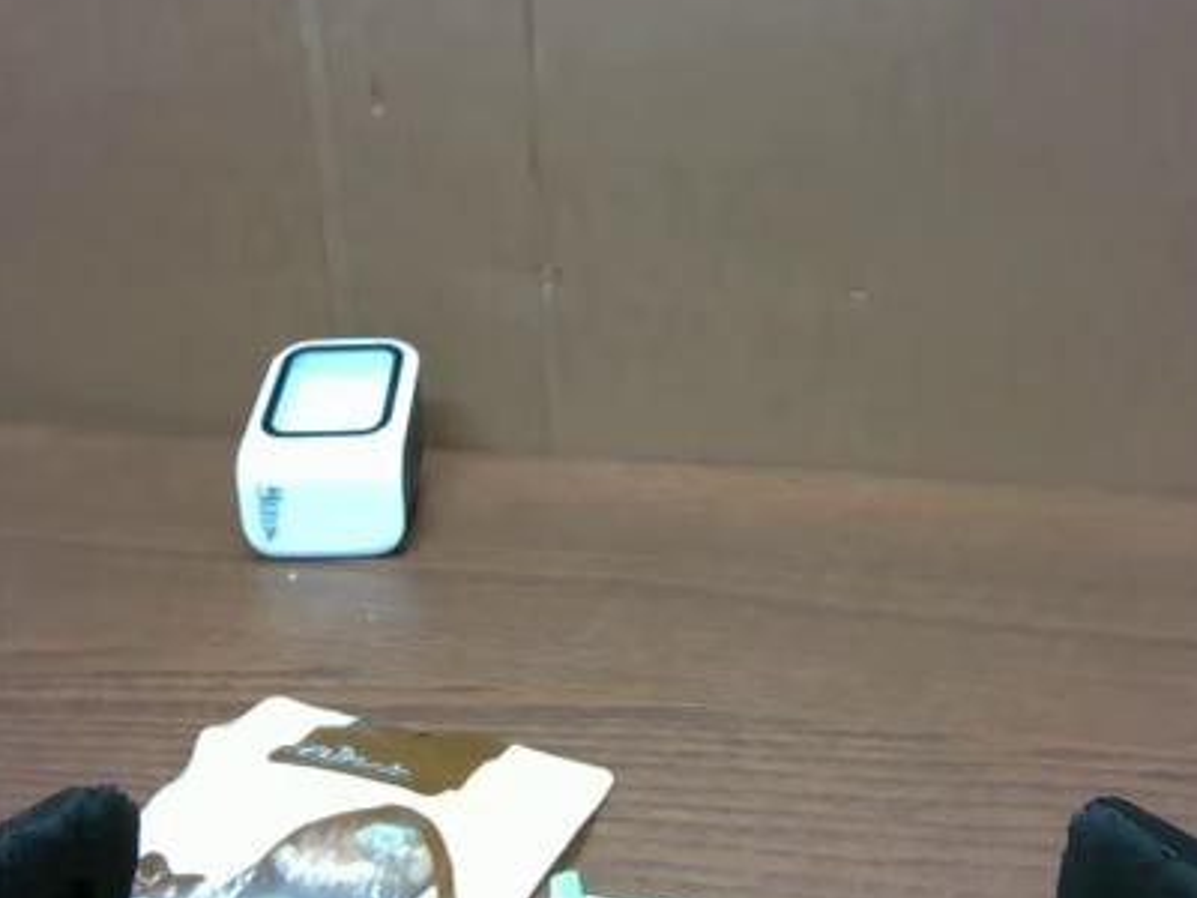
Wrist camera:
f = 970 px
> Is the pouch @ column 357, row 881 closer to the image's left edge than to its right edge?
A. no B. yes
B
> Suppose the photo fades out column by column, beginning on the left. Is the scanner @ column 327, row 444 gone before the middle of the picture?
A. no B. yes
B
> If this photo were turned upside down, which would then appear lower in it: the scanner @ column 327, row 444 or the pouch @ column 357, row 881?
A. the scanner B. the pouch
A
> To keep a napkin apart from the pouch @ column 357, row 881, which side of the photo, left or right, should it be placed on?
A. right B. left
A
